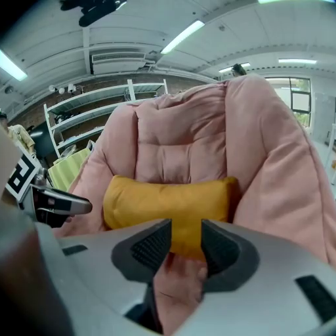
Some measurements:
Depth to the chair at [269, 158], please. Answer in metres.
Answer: Roughly 0.113 m from the viewpoint.
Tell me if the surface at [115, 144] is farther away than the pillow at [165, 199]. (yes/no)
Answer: yes
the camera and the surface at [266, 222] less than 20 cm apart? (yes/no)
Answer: yes
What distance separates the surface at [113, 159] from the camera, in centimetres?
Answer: 36.1 cm from the camera.
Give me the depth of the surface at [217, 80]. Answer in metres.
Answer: 3.424 m from the camera.
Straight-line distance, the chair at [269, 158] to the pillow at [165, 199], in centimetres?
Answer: 21.0 cm
